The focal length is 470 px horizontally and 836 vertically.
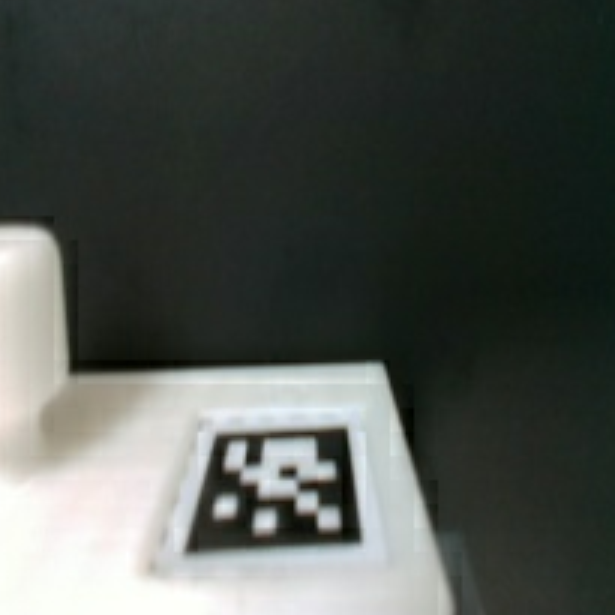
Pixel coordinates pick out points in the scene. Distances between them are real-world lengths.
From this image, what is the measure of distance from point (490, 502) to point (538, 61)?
0.050 metres

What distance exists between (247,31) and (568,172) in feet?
0.202

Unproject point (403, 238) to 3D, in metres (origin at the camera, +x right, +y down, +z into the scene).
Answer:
(0.018, -0.007, 0.090)

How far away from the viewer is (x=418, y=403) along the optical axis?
0.310 ft

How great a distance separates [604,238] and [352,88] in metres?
0.052

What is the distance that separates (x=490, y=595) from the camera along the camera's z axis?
101 mm

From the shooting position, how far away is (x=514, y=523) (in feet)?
0.323

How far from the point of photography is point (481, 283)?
9.1 cm

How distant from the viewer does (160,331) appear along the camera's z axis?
0.092 meters

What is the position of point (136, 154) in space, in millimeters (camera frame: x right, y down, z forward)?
(-31, -16, 88)

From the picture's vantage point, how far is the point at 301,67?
8.6cm

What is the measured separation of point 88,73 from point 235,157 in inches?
1.06

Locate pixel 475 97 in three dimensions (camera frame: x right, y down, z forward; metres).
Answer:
(0.031, -0.022, 0.087)

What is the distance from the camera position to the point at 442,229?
9.0 centimetres

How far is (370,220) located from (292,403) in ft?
0.083

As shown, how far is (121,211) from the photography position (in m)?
0.089

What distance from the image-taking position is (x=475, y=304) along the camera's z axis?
0.092 metres

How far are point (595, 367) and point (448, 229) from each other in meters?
0.035
